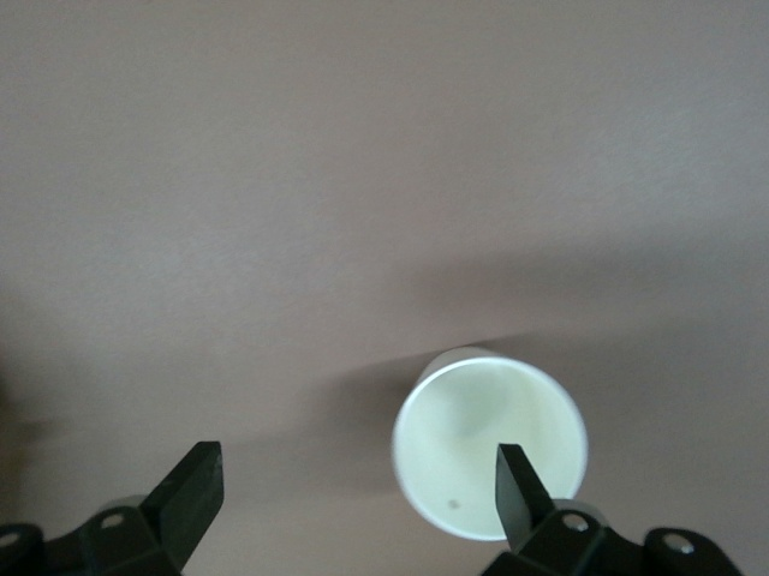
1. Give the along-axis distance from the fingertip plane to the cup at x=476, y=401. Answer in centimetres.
10.6 cm.
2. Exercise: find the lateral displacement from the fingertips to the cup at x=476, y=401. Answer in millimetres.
Right by 61 mm.
